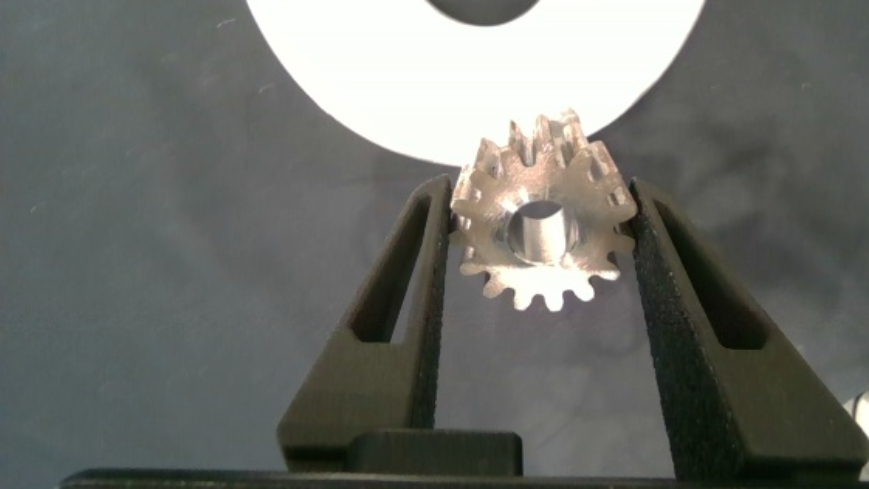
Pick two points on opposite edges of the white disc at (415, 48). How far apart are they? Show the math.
True size: about 12.9 cm
Edges: (273, 48), (679, 48)
Size in pixels = 679 - 273 = 406 px
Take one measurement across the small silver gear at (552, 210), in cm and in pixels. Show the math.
True size: about 3.8 cm
Edges: (465, 254), (620, 176)
Size in pixels = sqrt((620 - 465)^2 + (254 - 176)^2) = 174 px
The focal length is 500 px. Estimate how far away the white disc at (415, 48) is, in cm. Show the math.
Distance from the camera = focal length * true size / size in pixels = 500 * 12.9 / 406 = 15.9 cm
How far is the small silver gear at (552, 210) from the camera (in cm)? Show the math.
Distance from the camera = focal length * true size / size in pixels = 500 * 3.8 / 174 = 10.9 cm
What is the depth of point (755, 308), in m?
0.082
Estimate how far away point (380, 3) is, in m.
0.152
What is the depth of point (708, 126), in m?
0.179
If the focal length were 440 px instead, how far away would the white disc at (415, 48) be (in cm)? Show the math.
Distance from the camera = focal length * true size / size in pixels = 440 * 12.9 / 406 = 14.0 cm
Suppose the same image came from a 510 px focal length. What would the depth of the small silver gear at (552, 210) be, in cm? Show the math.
Distance from the camera = focal length * true size / size in pixels = 510 * 3.8 / 174 = 11.1 cm
